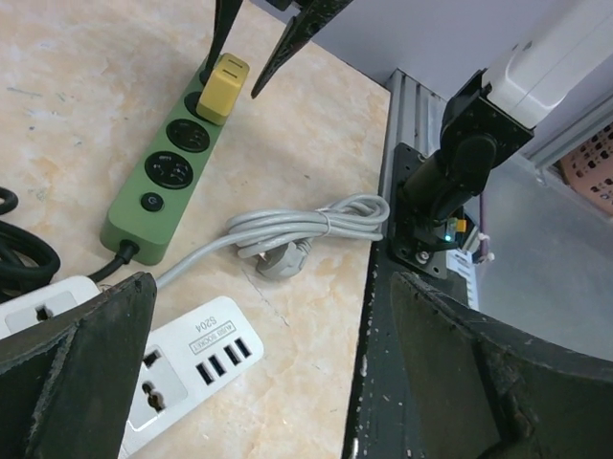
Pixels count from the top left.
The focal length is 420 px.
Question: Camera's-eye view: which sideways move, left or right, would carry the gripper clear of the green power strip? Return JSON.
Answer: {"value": "right"}

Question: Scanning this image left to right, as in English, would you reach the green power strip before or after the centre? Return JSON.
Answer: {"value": "before"}

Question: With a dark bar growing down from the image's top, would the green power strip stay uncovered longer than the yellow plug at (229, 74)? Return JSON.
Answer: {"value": "yes"}

